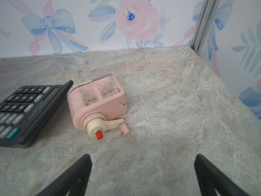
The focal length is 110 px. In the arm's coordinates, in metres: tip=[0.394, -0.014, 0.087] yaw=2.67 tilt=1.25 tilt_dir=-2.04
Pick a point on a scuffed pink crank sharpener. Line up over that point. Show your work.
Scuffed pink crank sharpener: at (97, 101)
Where the gripper would land: (144, 181)
Gap right in the image ≈ -0.071 m
Gap up in the image ≈ 0.083 m
Image right, in the arm's axes = (cos(yaw), sin(yaw)) = (cos(2.67), sin(2.67)) = (-0.891, 0.454)
Image up, in the arm's axes = (-sin(yaw), cos(yaw)) = (-0.454, -0.891)
Move = gap right × image right + gap up × image up = -0.071 × (-0.891, 0.454) + 0.083 × (-0.454, -0.891) = (0.026, -0.106) m
Goal = tip + move = (0.394, -0.014) + (0.026, -0.106) = (0.420, -0.120) m
Distance to move = √(0.026² + (-0.106)²) = 0.109 m
Already lined up (within 0.02 m)? 0.109 ≥ 0.02, so no
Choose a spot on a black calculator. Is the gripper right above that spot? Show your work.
Black calculator: at (26, 108)
Where the gripper would land: (144, 181)
Gap right in the image ≈ -0.206 m
Gap up in the image ≈ 0.090 m
Image right, in the arm's axes = (cos(yaw), sin(yaw)) = (cos(2.67), sin(2.67)) = (-0.891, 0.454)
Image up, in the arm's axes = (-sin(yaw), cos(yaw)) = (-0.454, -0.891)
Move = gap right × image right + gap up × image up = -0.206 × (-0.891, 0.454) + 0.090 × (-0.454, -0.891) = (0.143, -0.174) m
Goal = tip + move = (0.394, -0.014) + (0.143, -0.174) = (0.537, -0.188) m
Distance to move = √(0.143² + (-0.174)²) = 0.225 m
Lined up (within 0.02 m)? 0.225 ≥ 0.02, so no
